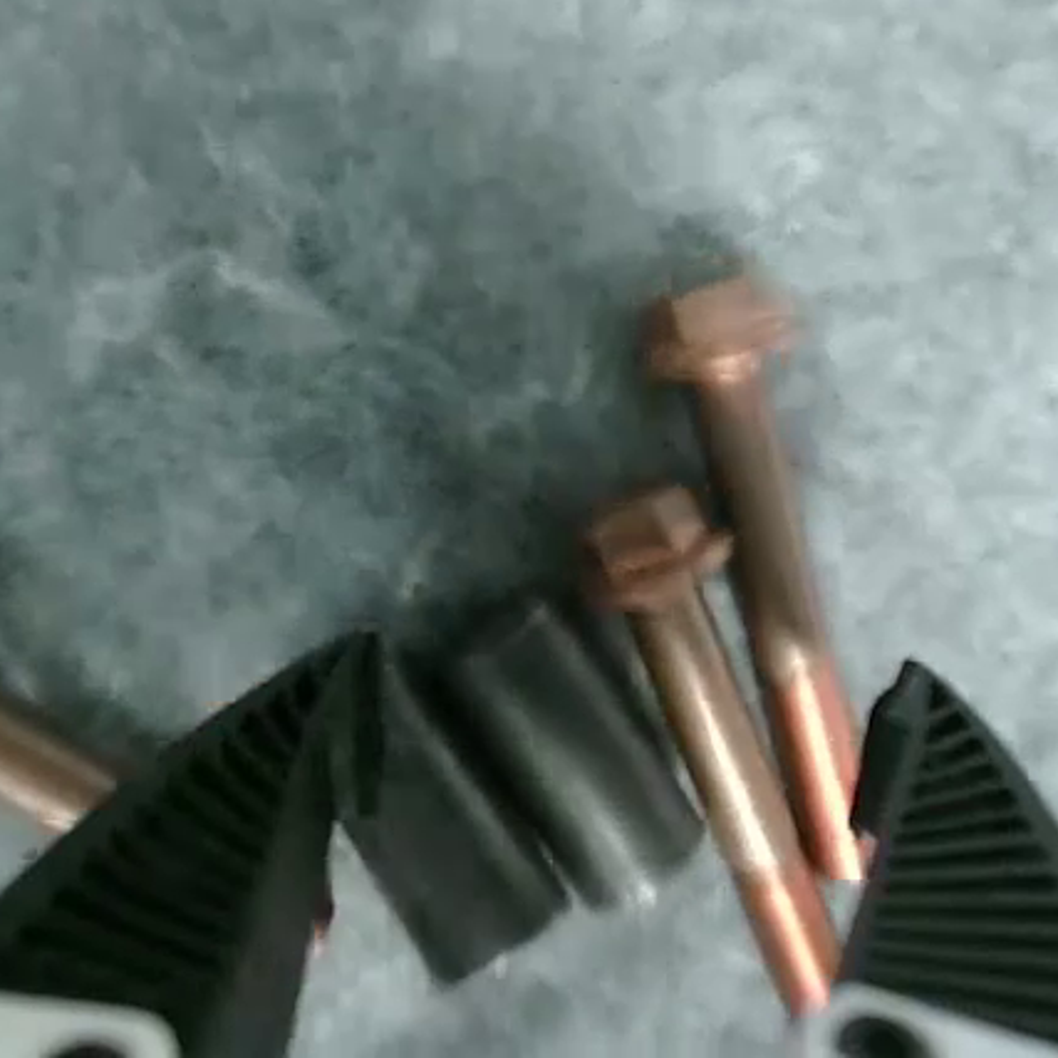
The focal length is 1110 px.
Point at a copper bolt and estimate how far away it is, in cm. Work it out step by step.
Pixel: (712, 338)
Edges: (711, 286), (799, 829)
Apparent size = √((799 − 711)² + (829 − 286)²) = 550 px
True size ≈ 6.6 cm
Distance = focal length × true size ÷ apparent size = 1110 × 6.6 ÷ 550 = 13.3 cm
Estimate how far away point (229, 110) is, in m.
0.13
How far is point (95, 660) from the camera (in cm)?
12.7
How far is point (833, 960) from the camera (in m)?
0.13
